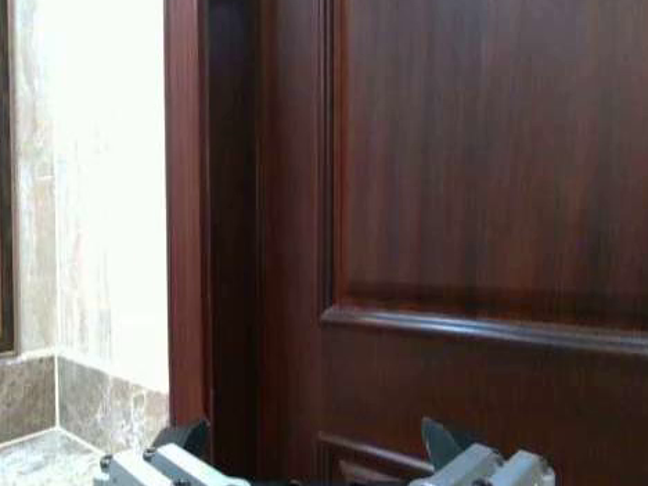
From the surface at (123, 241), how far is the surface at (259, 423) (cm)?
roughly 32 cm
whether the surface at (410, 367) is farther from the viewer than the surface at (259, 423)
no
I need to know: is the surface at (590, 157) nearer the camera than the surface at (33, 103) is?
yes
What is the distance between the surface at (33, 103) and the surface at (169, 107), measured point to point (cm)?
roughly 41 cm
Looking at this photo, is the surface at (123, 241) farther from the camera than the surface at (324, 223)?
yes
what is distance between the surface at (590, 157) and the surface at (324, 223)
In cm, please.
roughly 31 cm
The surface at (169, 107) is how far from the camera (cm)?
roughly 62 cm
